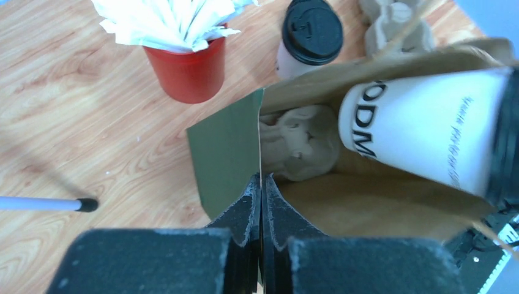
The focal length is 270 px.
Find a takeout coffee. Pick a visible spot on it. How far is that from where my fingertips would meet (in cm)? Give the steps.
Where the fingertips would meet: pixel (261, 180), depth: about 14.9 cm
Takeout coffee: pixel (310, 45), depth: about 34.5 cm
Ahead = object depth - fingertip depth = 34.5 - 14.9 = 19.6 cm
Right of the fingertips: about 6.2 cm
Down from the fingertips: about -15.3 cm
Distance = sqrt(ahead^2 + right^2 + down^2) = sqrt(19.6^2 + 6.2^2 + (-15.3)^2) = 25.6 cm
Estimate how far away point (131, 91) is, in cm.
41.3
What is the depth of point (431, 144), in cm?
16.0
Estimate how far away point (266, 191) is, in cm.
11.7
